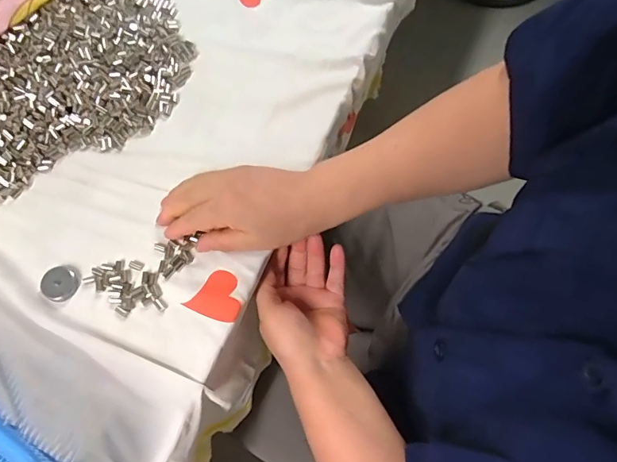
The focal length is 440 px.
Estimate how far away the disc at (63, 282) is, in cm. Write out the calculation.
Endpoints: (39, 283), (80, 283)
Actual size ≈ 3.5 cm
Size in the image = 80 - 39 = 41 px
Distance from the camera = focal length × actual size / size in the image = 440 × 3.5 / 41 = 37.6 cm
